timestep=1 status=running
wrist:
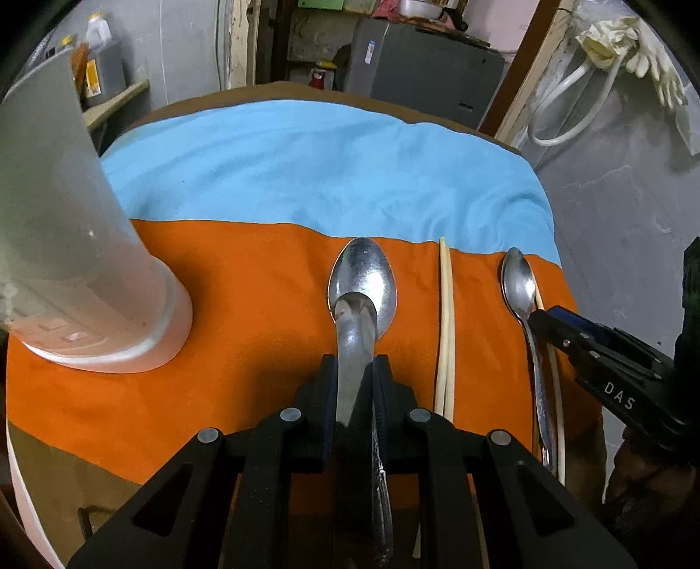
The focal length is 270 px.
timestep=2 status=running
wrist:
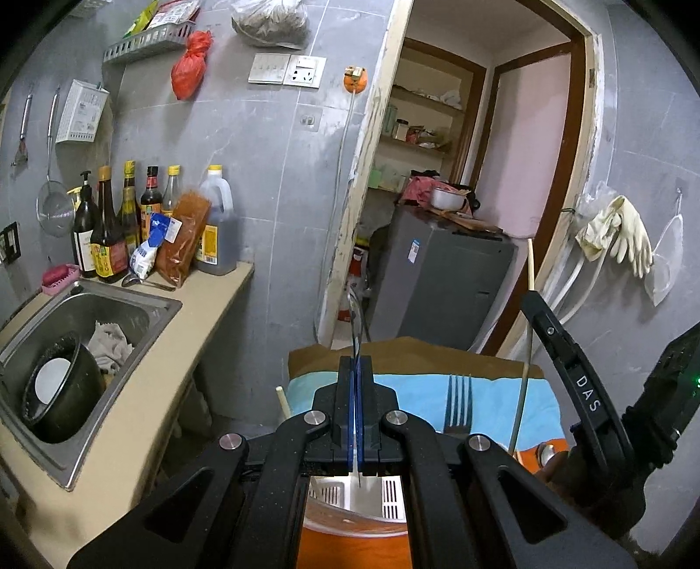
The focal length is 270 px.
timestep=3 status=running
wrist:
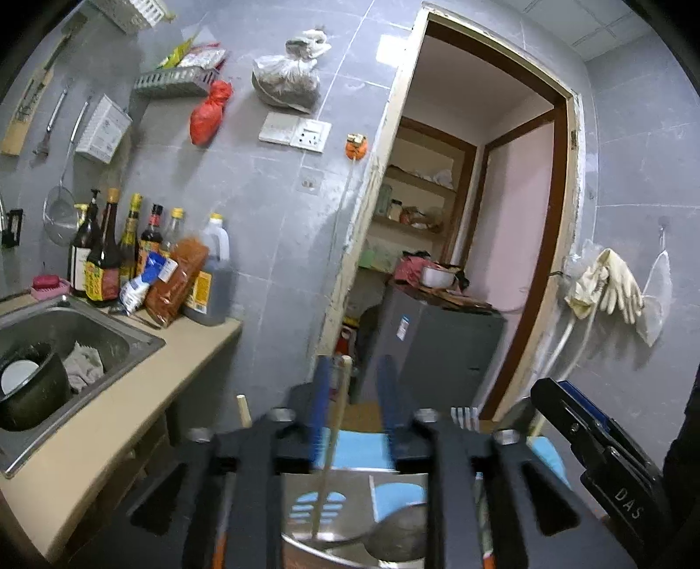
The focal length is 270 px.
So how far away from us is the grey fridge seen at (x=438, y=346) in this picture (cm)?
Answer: 110.3 cm.
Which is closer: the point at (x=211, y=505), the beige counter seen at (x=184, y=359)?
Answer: The point at (x=211, y=505).
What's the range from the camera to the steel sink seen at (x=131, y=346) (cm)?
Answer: 35.1 cm.
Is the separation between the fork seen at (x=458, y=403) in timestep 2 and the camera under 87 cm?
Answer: Yes.
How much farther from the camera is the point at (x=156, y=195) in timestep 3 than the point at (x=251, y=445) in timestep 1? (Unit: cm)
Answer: 49.9 cm.
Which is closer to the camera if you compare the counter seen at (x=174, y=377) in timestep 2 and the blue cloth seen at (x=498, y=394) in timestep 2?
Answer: The counter.
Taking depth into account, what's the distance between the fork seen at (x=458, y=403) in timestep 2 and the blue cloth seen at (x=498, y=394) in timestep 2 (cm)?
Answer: 9.7 cm.
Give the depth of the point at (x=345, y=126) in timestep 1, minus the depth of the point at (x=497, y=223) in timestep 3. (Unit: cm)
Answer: -123.4 cm.
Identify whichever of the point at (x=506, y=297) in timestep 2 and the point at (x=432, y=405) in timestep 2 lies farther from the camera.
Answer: The point at (x=506, y=297) in timestep 2.
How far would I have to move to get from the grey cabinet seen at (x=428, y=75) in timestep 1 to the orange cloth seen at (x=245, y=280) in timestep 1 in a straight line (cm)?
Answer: 98.8 cm.
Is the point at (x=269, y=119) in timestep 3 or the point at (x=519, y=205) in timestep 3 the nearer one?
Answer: The point at (x=269, y=119) in timestep 3.
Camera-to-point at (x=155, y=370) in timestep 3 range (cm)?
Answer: 32.7 cm.
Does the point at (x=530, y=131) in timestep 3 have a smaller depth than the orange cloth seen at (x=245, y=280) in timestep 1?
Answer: No.
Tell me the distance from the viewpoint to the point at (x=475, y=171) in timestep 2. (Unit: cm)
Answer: 155.7 cm.
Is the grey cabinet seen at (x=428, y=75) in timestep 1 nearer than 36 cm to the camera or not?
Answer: No.
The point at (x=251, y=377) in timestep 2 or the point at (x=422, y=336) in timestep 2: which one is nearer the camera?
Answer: The point at (x=251, y=377) in timestep 2.
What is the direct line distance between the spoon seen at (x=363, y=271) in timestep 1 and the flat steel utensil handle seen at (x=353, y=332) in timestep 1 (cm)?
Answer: 3.5 cm.
